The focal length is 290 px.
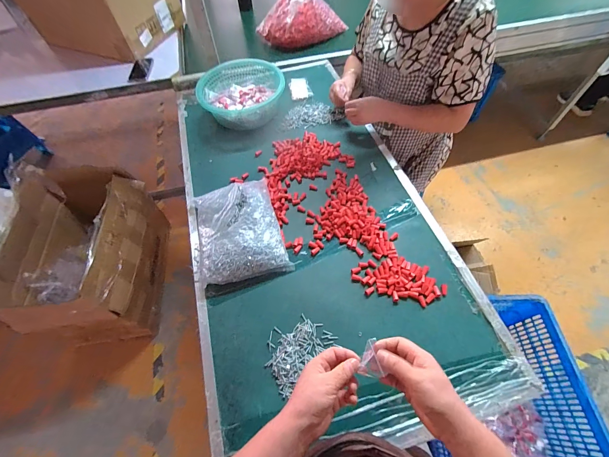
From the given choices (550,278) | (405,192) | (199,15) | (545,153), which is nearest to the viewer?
(405,192)

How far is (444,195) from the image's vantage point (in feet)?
5.620

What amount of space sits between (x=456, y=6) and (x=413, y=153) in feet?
1.336

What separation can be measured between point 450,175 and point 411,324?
57.87 inches

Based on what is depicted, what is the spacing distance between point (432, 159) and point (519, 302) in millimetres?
656

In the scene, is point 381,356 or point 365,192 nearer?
point 381,356

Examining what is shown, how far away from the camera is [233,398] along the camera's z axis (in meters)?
0.547

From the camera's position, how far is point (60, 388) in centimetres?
128.6

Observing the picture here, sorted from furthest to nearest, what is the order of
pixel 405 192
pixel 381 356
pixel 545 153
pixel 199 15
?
1. pixel 545 153
2. pixel 199 15
3. pixel 405 192
4. pixel 381 356

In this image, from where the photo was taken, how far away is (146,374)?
1.253m

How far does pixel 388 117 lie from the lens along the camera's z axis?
836mm

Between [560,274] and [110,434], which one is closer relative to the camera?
[110,434]

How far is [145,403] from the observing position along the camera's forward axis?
119.8 cm

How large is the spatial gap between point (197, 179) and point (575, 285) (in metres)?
1.790

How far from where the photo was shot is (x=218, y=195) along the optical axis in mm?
713

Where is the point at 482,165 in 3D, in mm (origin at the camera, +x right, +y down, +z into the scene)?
(1131, -398, 1832)

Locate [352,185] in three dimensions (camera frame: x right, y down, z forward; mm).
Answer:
(133, -120, 799)

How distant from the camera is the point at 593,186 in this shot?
1.721m

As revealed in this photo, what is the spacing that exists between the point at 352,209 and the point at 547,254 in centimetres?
137.2

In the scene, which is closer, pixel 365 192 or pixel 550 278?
pixel 365 192

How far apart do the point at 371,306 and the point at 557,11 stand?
226.0 centimetres

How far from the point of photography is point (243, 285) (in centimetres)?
66.2

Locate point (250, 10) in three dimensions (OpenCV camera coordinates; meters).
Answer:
(-0.274, -1.107, 1.464)
